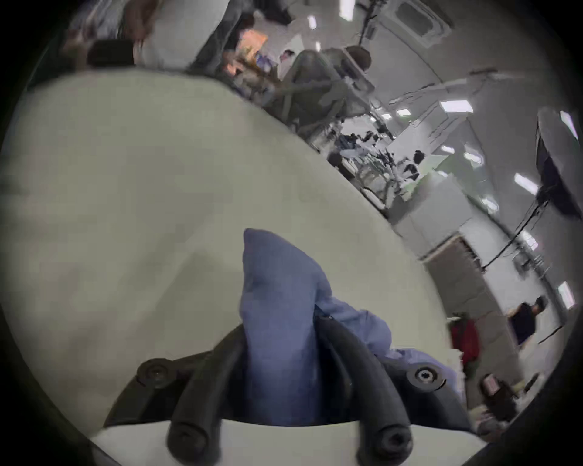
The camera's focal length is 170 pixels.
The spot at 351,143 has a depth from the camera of 3370 millimeters.
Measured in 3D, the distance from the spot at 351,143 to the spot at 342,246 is 3849 millimeters.
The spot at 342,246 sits 338 millimeters from the camera.
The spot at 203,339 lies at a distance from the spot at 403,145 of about 6348 millimeters.
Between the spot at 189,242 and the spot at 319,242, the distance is 203 millimeters.
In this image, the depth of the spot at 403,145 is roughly 4364 millimeters.
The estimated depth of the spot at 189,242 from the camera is 142 millimeters.
